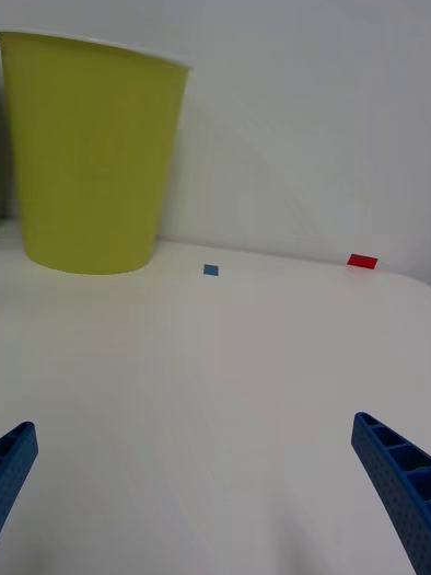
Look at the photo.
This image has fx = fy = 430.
distance from camera to the surface at [211, 58] (millimeters)	555
the wall near [318, 85] distance from lens (millimeters)	576
the surface at [131, 87] z distance from camera (millimeters)	409
the surface at [222, 495] z distance from camera (millimeters)	231
line length the light green bin near [93, 151] to the wall near [318, 85] (millimeters)	323
camera proximity the surface at [130, 554] vs the light green bin near [93, 151]	surface at [130, 554]
